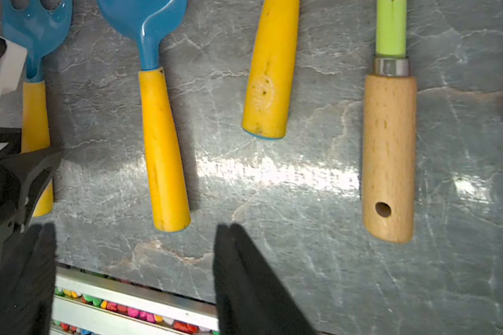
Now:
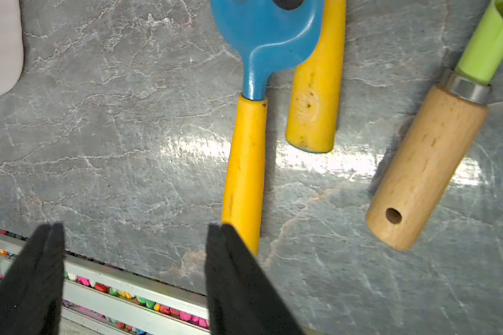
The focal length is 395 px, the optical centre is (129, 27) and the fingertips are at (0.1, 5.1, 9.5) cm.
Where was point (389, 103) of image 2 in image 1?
[336, 89]
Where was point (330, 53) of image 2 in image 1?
[283, 42]
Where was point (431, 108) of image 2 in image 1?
[371, 92]
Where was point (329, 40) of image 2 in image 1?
[285, 28]
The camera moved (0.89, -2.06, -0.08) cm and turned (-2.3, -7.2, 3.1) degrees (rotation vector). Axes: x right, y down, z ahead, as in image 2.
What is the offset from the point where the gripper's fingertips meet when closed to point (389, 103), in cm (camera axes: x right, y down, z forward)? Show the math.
Match in image 1: (336, 89)
Lens distortion: small
With the camera's turn undone = (336, 89) rotated by (2.3, 7.2, -3.1) degrees = (406, 64)
Disparity in y = 64 - 103 = -39 px
Pixels from centre = 64 - 27 = 37 px
Depth = (focal length × move down - pixels from centre × move ahead) / disparity = (395 × (-2.06) - 37 × (-0.08)) / (-39) = (-813.7 - (-2.96)) / (-39) = -810.74 / (-39) = 20.8 cm
Right of the camera ≈ 13.7 cm
Down from the camera ≈ 3.8 cm
From the fingertips = (right, down, depth) - fingertips = (13.7, 3.8, 20.8) - (0.1, 5.1, 9.5) = (13.6, -1.3, 11.3) cm
Between the fingers? no
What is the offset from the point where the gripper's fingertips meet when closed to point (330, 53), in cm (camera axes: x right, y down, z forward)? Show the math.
Match in image 1: (283, 42)
Lens distortion: small
With the camera's turn undone = (283, 42) rotated by (2.3, 7.2, -3.1) degrees = (344, 16)
Disparity in y = 16 - 53 = -37 px
Pixels from centre = 16 - 27 = -11 px
Depth = (focal length × move down - pixels from centre × move ahead) / disparity = (395 × (-2.06) - (-11) × (-0.08)) / (-37) = (-813.7 - 0.88) / (-37) = -814.58 / (-37) = 22.0 cm
Right of the camera = (x - centre x) × depth / focal length = (330 - 129) × 22.0 / 395 = 11.2 cm
Down from the camera = (y - centre y) × depth / focal length = (53 - 27) × 22.0 / 395 = 1.4 cm
From the fingertips = (right, down, depth) - fingertips = (11.2, 1.4, 22.0) - (0.1, 5.1, 9.5) = (11.1, -3.7, 12.5) cm
Between the fingers? no
